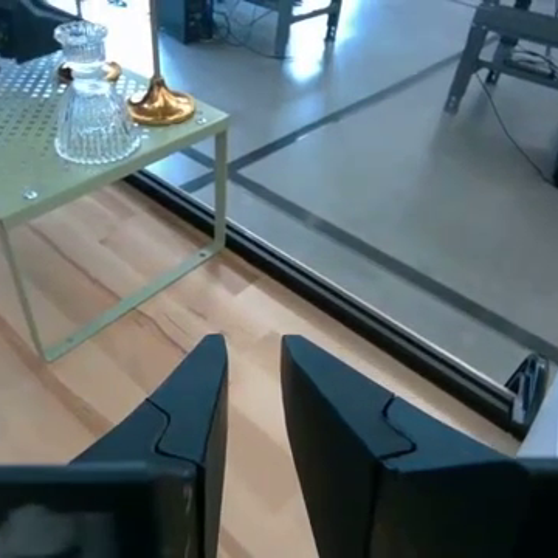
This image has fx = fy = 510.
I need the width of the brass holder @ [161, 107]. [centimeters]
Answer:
approximately 4.8 cm
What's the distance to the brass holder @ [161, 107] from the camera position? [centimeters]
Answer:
approximately 44.8 cm
